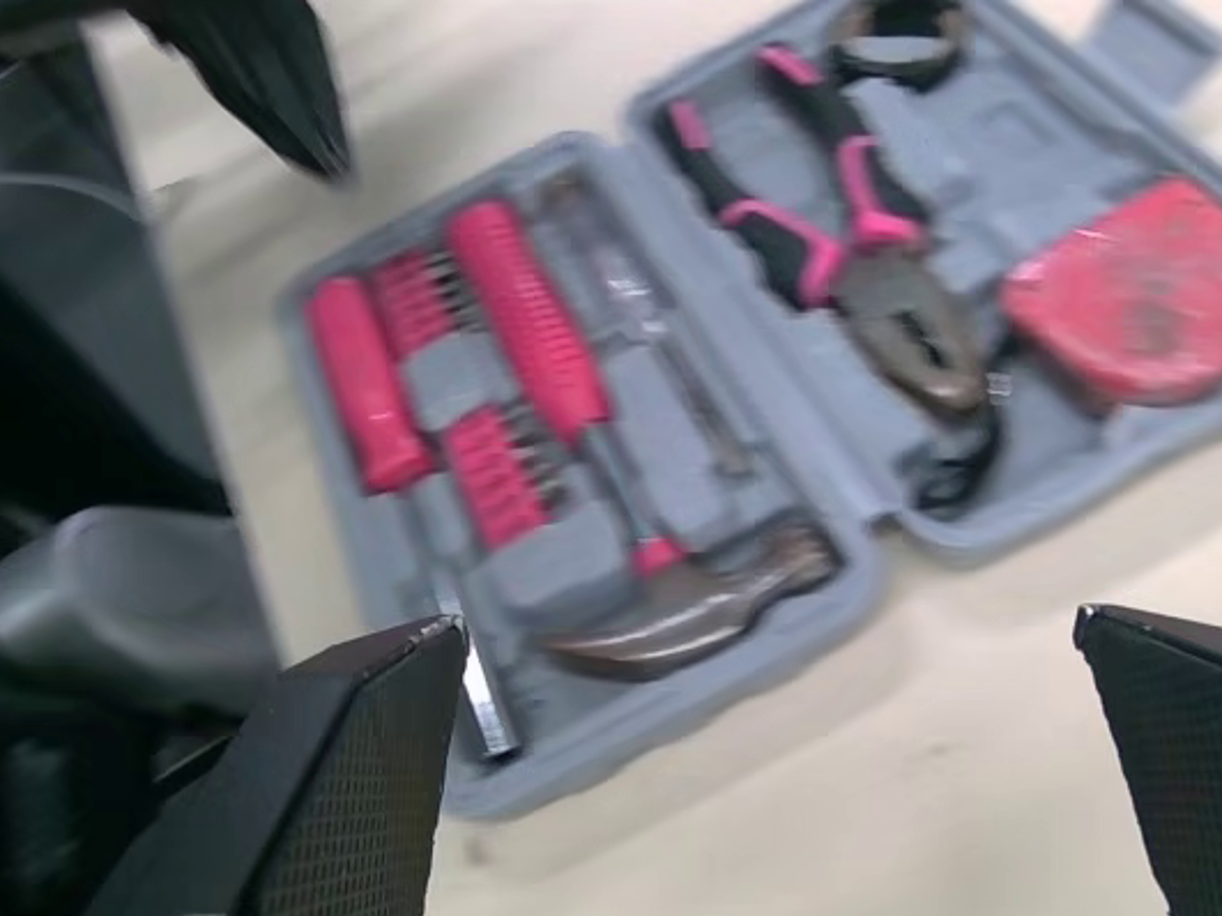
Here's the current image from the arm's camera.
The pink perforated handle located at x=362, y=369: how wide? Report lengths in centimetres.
2.0

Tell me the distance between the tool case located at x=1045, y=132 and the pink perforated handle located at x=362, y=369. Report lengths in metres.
0.213

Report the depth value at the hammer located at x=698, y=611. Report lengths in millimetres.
214

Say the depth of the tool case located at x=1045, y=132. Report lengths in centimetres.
26.0

